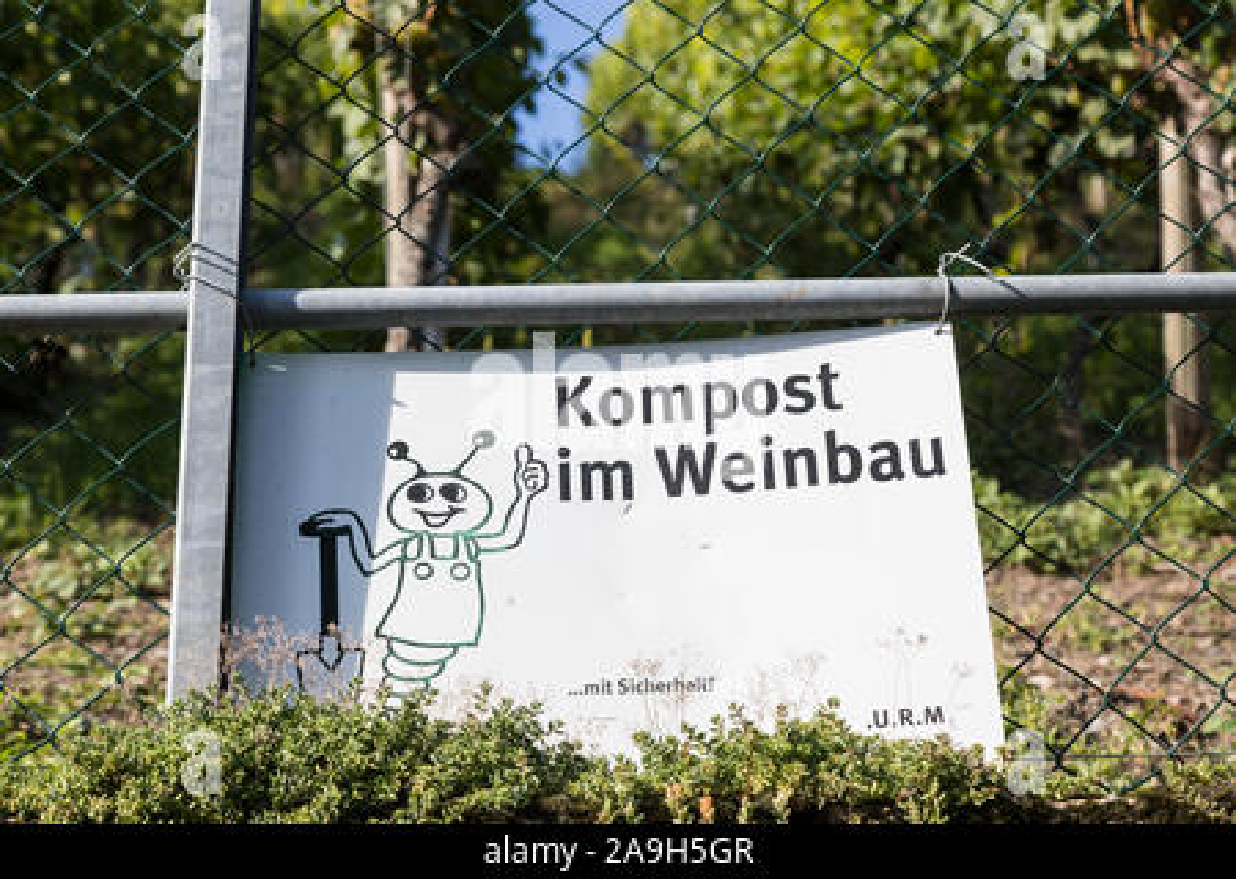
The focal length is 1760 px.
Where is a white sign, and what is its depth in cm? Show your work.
Pixel: (627, 531)
Edge pixels: (237, 504), (979, 553)
Apparent size = √((979 − 237)² + (553 − 504)²) = 744 px
Physical size ≈ 81.0 cm
Distance from the camera = focal length × physical size / apparent size = 1760 × 81.0 / 744 = 191.6 cm
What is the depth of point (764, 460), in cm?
193.2
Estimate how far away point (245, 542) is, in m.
1.904
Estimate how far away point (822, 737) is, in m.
1.826
